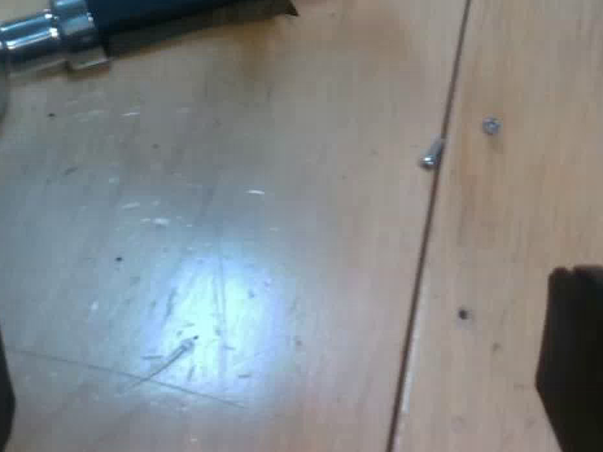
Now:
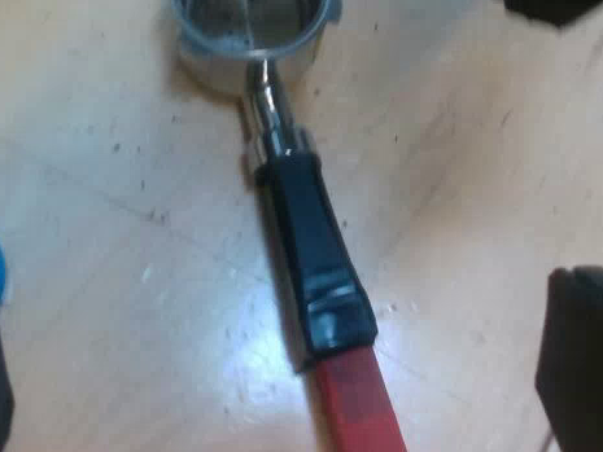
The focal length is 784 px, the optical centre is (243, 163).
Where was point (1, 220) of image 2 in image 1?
out of view
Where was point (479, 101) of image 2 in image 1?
[237, 80]
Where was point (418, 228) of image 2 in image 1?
[203, 239]
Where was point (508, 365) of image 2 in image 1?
[334, 361]
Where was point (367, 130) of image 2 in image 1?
[121, 143]
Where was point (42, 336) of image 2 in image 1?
out of view
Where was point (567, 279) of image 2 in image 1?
on the gripper
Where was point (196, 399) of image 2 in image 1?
out of view
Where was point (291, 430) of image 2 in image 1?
out of view
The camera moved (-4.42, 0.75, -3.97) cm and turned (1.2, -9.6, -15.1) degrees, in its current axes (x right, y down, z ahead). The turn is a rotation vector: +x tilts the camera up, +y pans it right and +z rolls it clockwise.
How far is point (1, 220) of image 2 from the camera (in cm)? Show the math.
Match in image 1: out of view, so can't triangulate
Estimated depth ~ 29.2 cm
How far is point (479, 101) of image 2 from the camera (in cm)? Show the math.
Match in image 1: (237, 80)
Lens distortion: small
With the camera's turn undone = (237, 80) rotated by (-1.2, 9.6, 15.1) degrees = (388, 114)
Shift in x = 388 - 479 = -91 px
Pixels from centre = 388 - 243 = 145 px
Depth = (focal length * move right - pixels from centre * move ahead) / shift = (784 * (-4.42) - 145 * (-3.97)) / (-91) = (-3465.28 - (-575.65)) / (-91) = -2889.63 / (-91) = 31.8 cm
